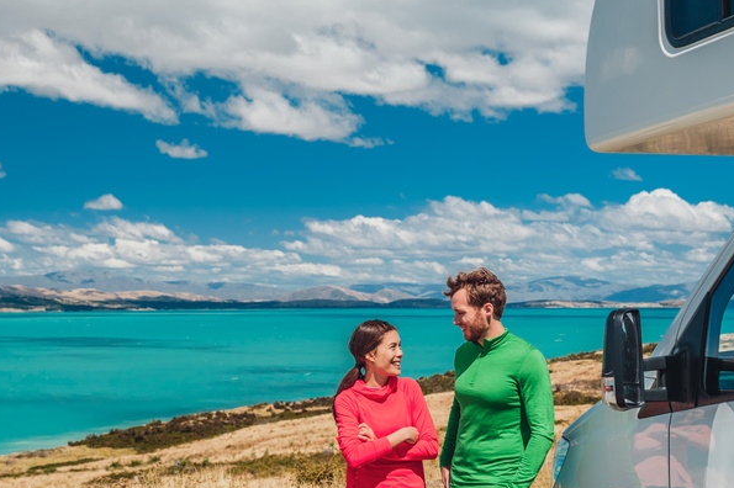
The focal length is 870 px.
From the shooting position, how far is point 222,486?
42.6 ft

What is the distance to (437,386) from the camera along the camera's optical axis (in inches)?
1786

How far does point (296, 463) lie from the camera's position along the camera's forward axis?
61.8ft

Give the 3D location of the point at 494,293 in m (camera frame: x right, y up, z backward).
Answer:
(0.64, -0.25, -4.30)

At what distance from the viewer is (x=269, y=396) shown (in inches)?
2776

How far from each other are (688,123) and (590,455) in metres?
1.70

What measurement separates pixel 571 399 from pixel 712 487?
27.3 m

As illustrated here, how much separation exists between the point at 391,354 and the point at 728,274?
169 cm

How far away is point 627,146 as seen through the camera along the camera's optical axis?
148 inches

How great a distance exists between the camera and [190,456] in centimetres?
2699

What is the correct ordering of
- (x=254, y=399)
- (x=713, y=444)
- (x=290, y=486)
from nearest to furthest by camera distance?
(x=713, y=444) → (x=290, y=486) → (x=254, y=399)

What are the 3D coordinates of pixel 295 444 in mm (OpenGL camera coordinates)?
(-2150, -6061, -25895)

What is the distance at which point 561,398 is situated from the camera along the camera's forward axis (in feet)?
99.2

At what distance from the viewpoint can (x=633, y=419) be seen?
379 centimetres

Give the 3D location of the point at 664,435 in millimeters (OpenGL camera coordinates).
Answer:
(1246, -805, -3536)

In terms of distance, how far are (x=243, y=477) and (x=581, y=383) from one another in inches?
925

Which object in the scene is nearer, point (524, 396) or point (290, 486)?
point (524, 396)

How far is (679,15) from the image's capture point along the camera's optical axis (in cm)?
339

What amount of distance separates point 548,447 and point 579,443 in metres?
0.37

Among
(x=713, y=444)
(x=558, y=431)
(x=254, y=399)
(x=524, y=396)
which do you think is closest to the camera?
(x=713, y=444)

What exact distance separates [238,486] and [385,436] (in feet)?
31.5

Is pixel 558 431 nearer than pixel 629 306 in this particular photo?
No

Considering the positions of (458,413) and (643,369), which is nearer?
(643,369)
